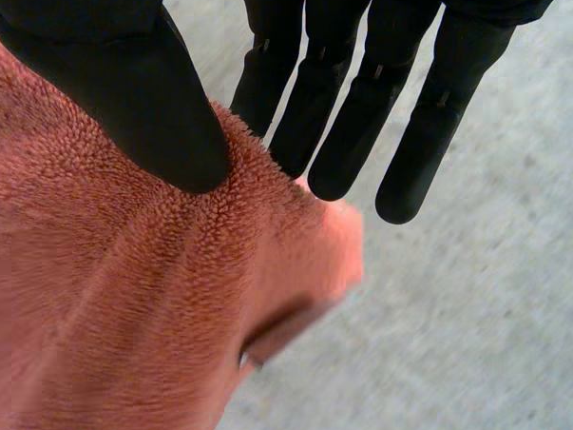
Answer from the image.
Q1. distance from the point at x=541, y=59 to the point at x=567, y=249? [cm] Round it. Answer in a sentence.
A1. The actual distance between the point at x=541, y=59 and the point at x=567, y=249 is close to 22 cm.

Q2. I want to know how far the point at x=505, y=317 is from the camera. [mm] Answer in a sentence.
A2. The z-distance from the camera to the point at x=505, y=317 is 436 mm.

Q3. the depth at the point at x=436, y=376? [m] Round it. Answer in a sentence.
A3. Measured from the camera, the point at x=436, y=376 is 0.46 m away.

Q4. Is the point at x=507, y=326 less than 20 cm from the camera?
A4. no

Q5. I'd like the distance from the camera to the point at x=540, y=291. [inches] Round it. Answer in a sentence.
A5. The point at x=540, y=291 has a depth from the camera of 17 in.

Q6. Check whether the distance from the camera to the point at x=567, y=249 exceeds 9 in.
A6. yes

